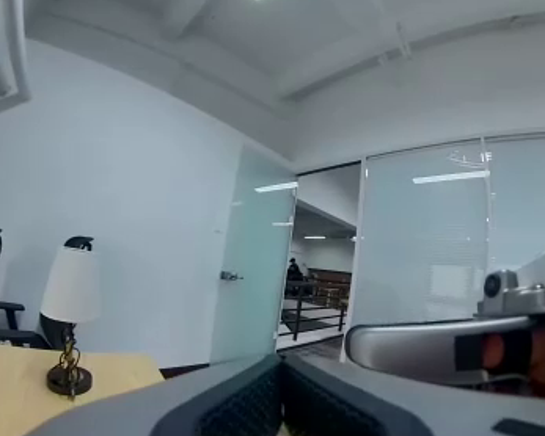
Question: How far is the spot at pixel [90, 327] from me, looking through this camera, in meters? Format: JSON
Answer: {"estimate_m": 1.346}

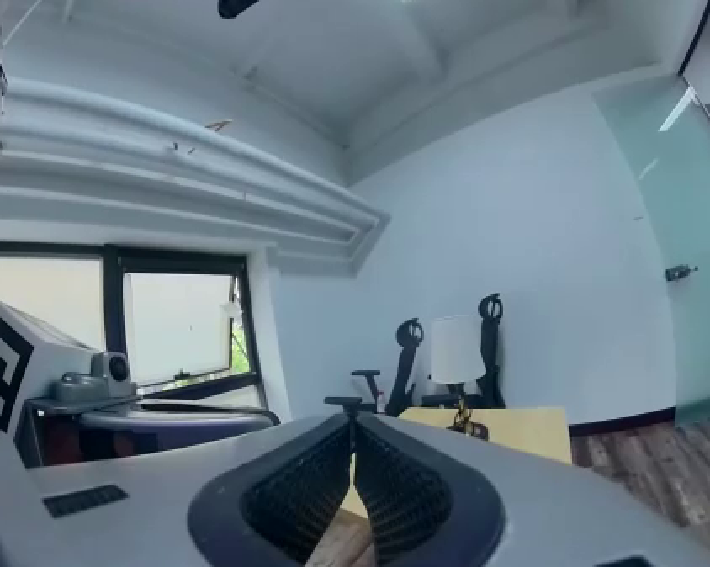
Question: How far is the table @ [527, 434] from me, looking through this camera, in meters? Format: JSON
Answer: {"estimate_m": 0.590}

